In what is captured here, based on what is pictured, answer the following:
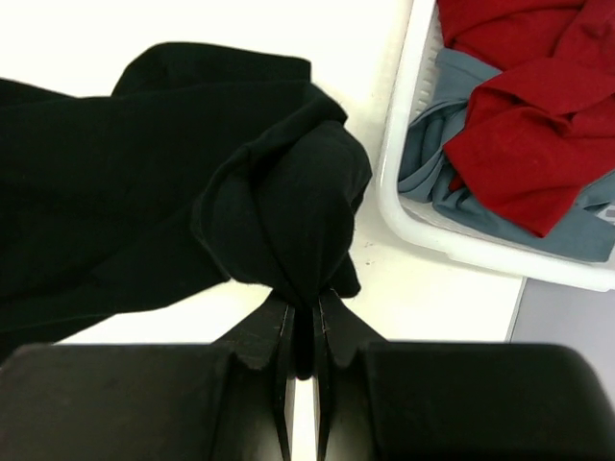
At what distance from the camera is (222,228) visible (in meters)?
0.154

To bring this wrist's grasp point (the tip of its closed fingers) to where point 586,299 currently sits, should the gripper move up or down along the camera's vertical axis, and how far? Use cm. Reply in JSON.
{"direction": "down", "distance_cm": 5.0}

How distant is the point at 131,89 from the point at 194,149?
0.207ft

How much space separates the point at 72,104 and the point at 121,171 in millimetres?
57

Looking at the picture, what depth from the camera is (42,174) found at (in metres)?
0.264

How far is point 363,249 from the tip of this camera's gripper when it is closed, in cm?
20.1

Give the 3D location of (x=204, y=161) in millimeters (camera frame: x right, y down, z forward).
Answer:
(-76, -51, 288)

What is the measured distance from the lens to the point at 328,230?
0.466 ft

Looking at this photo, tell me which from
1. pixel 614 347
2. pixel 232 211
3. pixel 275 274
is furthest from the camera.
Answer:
pixel 614 347

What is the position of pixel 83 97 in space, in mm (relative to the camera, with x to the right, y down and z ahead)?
(-160, -95, 270)

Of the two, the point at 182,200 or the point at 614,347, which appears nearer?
the point at 182,200

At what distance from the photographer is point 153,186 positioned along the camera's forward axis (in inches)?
11.05

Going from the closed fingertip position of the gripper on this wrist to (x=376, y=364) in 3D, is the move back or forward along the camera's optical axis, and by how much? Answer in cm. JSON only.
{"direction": "back", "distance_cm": 11.0}

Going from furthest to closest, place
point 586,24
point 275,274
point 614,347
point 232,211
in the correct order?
1. point 614,347
2. point 586,24
3. point 232,211
4. point 275,274

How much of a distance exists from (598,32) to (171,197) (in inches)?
12.72

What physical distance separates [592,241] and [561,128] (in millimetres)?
86

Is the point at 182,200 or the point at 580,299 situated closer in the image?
the point at 182,200

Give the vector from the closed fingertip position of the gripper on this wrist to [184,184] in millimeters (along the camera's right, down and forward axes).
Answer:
(-90, -54, 137)

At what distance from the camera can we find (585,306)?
0.377m

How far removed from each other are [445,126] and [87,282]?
0.969 feet

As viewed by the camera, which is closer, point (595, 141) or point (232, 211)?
point (232, 211)

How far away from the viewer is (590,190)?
29.3 cm

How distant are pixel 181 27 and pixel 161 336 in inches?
9.63

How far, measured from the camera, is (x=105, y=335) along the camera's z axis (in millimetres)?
294

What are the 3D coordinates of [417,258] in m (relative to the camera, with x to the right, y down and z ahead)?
(0.107, 0.028, 0.357)

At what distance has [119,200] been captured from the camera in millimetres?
275

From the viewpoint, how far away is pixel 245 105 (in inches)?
11.44
